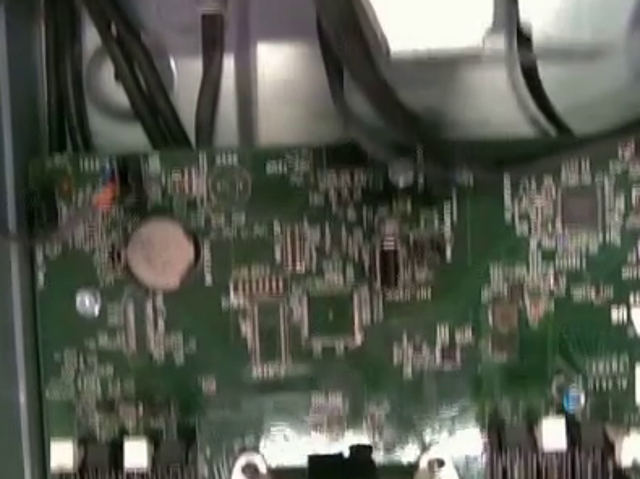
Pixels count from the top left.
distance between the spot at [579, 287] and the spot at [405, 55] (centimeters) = 11.5
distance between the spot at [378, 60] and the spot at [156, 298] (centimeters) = 10.9
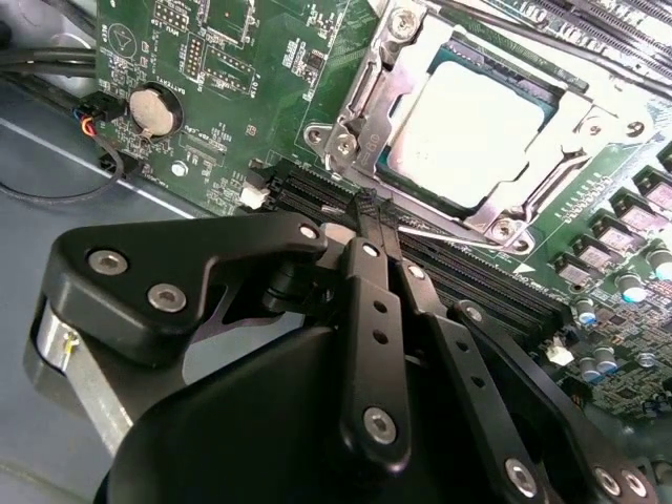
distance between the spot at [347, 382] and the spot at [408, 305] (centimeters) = 4.6
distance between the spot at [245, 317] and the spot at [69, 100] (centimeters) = 17.0
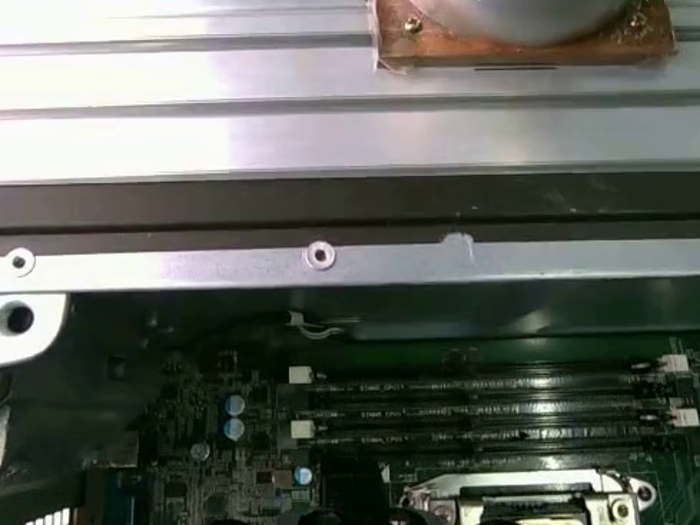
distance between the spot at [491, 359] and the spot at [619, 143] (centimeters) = 14.1
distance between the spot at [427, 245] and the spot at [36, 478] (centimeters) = 11.8
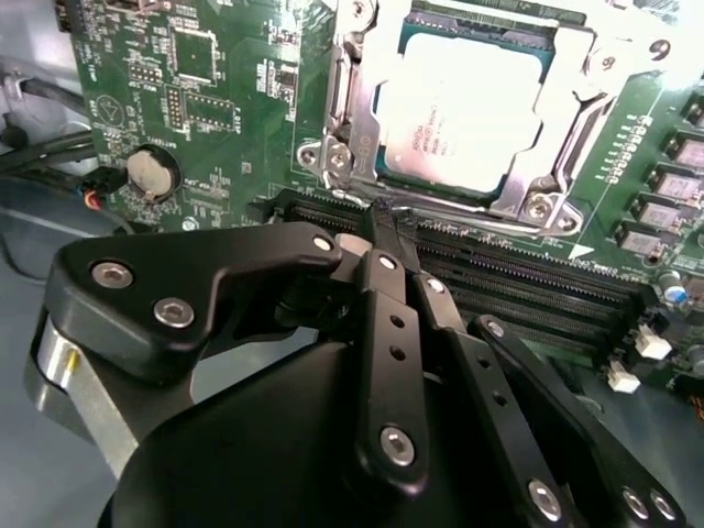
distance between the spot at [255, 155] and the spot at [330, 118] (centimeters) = 3.7
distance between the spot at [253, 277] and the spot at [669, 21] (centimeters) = 12.3
